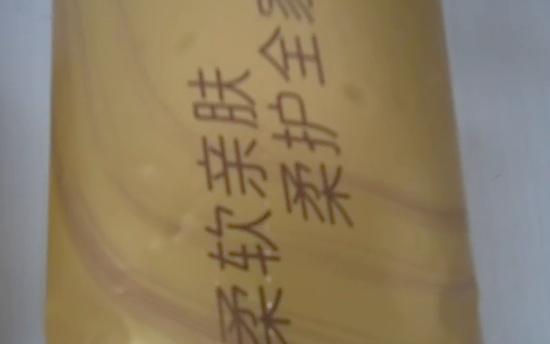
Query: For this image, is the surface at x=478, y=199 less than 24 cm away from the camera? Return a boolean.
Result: true
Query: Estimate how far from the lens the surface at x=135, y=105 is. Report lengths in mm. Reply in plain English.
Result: The depth of the surface at x=135, y=105 is 59 mm.
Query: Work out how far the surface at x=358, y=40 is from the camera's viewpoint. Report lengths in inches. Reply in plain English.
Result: From the viewpoint of this photo, the surface at x=358, y=40 is 2.6 in away.
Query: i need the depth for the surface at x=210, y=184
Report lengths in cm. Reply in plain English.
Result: Along the camera's viewing axis, the surface at x=210, y=184 is 5.4 cm out.
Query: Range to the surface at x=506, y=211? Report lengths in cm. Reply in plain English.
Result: The surface at x=506, y=211 is at a depth of 14.0 cm.
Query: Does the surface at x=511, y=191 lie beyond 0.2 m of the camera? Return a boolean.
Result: false
